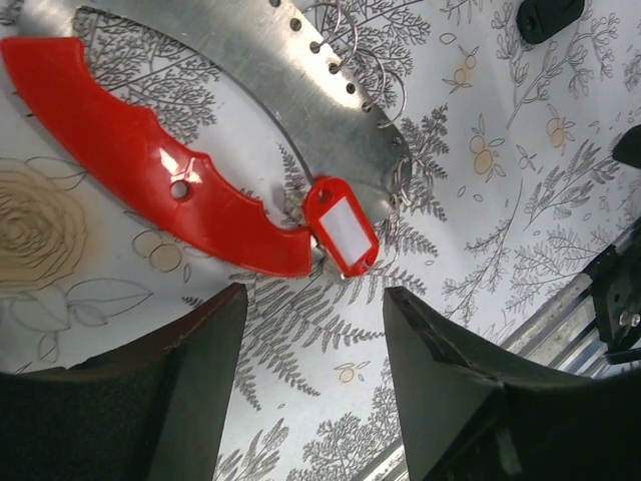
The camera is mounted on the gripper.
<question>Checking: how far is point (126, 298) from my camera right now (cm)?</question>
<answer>13.5</answer>
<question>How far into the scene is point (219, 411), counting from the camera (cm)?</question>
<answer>11.0</answer>
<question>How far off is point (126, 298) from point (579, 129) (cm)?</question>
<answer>25.0</answer>
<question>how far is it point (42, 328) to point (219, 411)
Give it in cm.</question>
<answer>6.8</answer>
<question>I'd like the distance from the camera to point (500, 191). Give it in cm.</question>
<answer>20.5</answer>
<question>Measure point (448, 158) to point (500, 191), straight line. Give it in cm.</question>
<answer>4.1</answer>
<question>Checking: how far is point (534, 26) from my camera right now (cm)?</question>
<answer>18.9</answer>
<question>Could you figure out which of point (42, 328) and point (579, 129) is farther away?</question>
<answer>point (579, 129)</answer>
